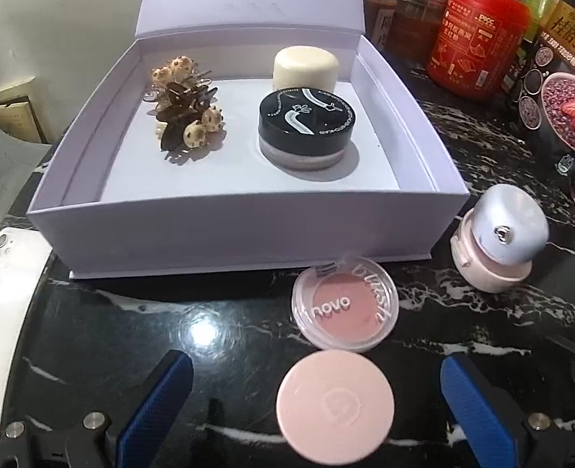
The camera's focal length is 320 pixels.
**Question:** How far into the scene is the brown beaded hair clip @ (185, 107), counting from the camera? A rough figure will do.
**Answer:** 21 cm.

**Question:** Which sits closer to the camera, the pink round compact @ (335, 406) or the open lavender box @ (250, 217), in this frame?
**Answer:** The pink round compact.

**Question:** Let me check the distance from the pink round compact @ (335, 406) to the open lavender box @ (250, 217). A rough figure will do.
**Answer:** 9 cm.

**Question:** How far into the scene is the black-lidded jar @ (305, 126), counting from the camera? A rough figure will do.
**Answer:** 20 cm.

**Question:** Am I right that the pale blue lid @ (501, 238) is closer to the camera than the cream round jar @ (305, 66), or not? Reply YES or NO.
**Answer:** YES.

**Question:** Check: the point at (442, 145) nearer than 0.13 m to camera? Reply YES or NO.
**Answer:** NO.

